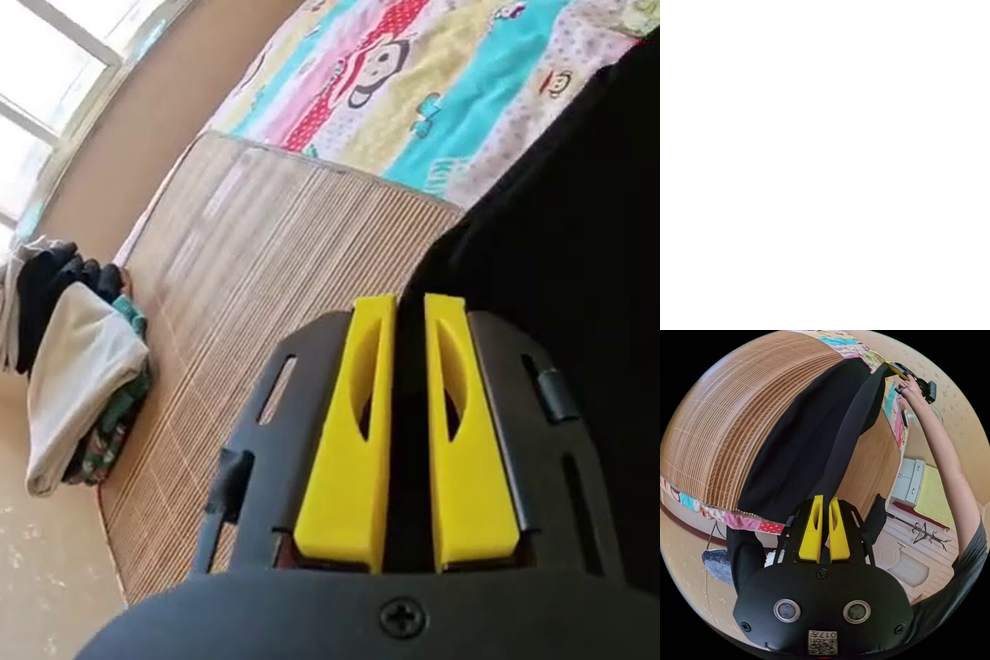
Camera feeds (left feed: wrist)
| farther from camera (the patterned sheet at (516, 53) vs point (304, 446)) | the patterned sheet at (516, 53) |
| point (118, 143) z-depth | 127.0 cm |
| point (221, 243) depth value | 69.9 cm |
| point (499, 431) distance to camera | 7.4 cm |
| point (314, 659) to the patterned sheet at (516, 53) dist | 56.8 cm |
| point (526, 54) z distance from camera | 37.7 cm |
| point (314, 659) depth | 4.2 cm |
